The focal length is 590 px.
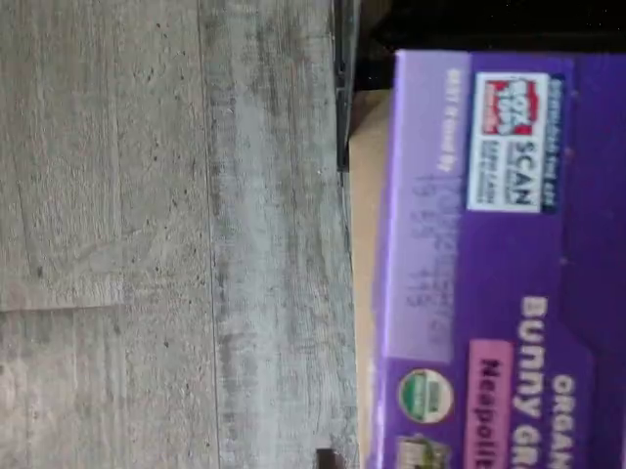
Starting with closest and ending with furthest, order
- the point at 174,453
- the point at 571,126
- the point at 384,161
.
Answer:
1. the point at 571,126
2. the point at 384,161
3. the point at 174,453

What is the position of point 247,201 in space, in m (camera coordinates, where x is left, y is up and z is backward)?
(0.048, 0.028, -0.383)

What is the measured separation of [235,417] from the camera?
380 mm

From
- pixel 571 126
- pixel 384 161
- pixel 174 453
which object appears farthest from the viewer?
pixel 174 453

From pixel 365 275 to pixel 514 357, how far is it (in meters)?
0.199

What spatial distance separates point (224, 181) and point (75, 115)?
0.104 m

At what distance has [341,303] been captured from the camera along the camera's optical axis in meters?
0.382

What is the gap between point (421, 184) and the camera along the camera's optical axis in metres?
0.108

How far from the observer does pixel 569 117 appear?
0.341 feet

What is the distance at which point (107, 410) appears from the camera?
1.246 ft

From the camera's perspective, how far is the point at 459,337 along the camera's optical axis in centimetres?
10.9

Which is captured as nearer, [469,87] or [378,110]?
[469,87]

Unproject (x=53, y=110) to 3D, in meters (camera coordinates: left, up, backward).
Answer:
(0.173, 0.087, -0.384)

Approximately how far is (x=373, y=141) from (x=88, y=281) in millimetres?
207

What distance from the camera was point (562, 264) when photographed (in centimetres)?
10.5

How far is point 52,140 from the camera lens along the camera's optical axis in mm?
383

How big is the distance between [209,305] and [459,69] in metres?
0.301

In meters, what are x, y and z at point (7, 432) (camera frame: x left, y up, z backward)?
(0.202, -0.120, -0.381)

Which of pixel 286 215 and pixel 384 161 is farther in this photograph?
pixel 286 215

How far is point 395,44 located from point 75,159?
9.24 inches

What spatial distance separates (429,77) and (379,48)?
0.160m

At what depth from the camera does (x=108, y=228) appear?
382 mm

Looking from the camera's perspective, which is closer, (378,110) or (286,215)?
(378,110)
